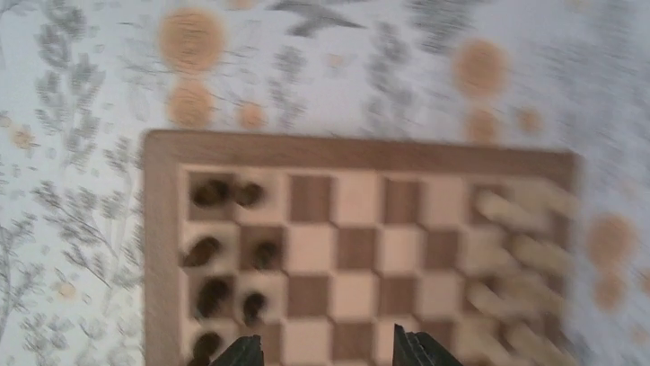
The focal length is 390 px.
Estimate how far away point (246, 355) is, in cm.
8.0
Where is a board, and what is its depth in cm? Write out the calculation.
Position in the image: (418, 229)
Endpoints: (146, 280), (564, 282)
Span in the image = √((564 − 146)² + (282 − 280)²) = 418 px
Physical span ≈ 28.2 cm
Distance from the camera = focal length × physical span / span in the image = 390 × 28.2 / 418 = 26.3 cm
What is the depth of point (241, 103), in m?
0.248
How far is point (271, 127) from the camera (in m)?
0.253
